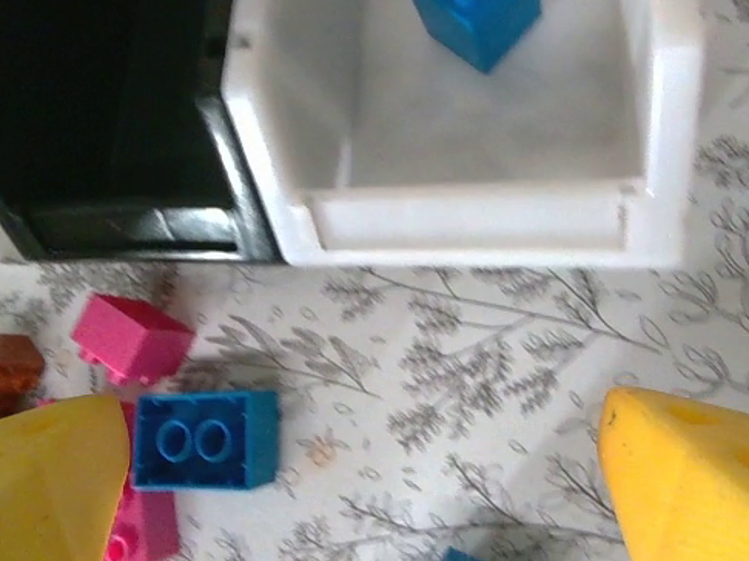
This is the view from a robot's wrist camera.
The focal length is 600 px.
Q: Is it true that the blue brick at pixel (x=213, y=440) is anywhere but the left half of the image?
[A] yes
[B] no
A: B
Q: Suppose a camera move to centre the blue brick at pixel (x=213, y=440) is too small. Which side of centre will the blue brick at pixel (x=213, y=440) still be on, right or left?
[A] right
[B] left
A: B
